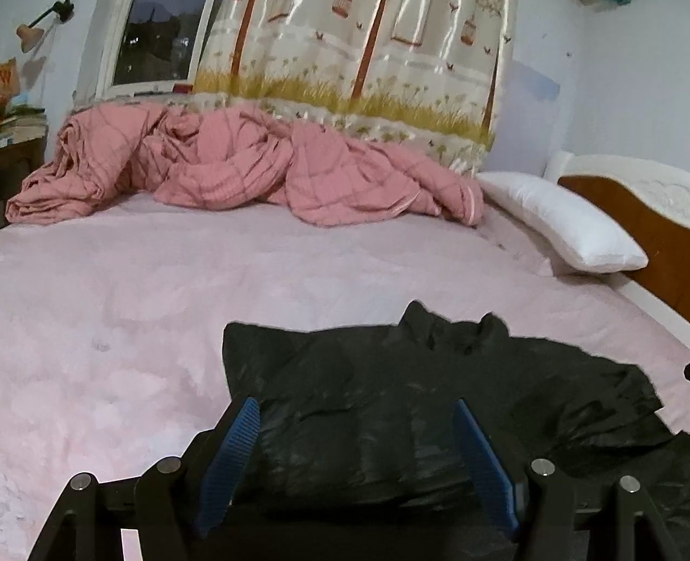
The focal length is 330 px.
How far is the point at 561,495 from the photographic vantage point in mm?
52

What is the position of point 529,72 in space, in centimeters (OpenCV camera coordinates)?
(81.7, -96.8, 111.5)

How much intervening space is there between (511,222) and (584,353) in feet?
2.512

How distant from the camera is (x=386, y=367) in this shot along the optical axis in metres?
0.290

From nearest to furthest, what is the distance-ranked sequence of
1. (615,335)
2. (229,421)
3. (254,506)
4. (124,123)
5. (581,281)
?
(229,421) < (254,506) < (615,335) < (124,123) < (581,281)

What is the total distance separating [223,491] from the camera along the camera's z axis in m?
0.073

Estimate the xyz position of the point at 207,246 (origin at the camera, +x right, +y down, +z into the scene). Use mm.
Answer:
(-252, -66, 574)

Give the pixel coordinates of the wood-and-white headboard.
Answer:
(689,242)

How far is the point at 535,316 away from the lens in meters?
0.566

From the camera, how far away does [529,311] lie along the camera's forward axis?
577 mm

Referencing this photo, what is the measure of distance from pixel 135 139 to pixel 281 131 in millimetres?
449

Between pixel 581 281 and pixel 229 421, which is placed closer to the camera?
pixel 229 421

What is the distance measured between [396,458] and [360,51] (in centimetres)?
129.1

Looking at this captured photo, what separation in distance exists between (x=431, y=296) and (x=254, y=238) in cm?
35.9

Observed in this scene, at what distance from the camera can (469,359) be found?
36.0cm

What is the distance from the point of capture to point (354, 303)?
0.483 meters

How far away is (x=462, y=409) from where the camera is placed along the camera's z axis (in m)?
0.099

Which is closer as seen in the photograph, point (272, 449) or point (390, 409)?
point (272, 449)
